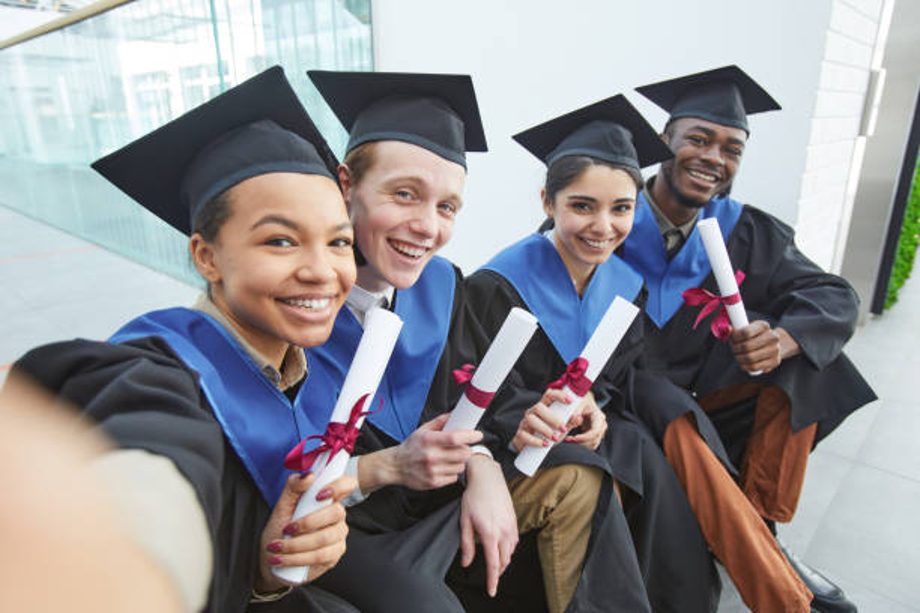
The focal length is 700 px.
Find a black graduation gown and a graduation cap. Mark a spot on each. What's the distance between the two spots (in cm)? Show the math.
Black graduation gown: pixel (782, 307), depth: about 159.4 cm
Graduation cap: pixel (218, 150), depth: about 84.0 cm
Difference in the image plane: about 104.5 cm
Depth difference = 159.4 - 84.0 = 75.4 cm
Distance = sqrt(difference in the image plane^2 + depth difference^2) = sqrt(104.5^2 + 75.4^2) = 128.9 cm
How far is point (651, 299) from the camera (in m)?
1.542
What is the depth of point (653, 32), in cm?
225.3
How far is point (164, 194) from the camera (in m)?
0.905
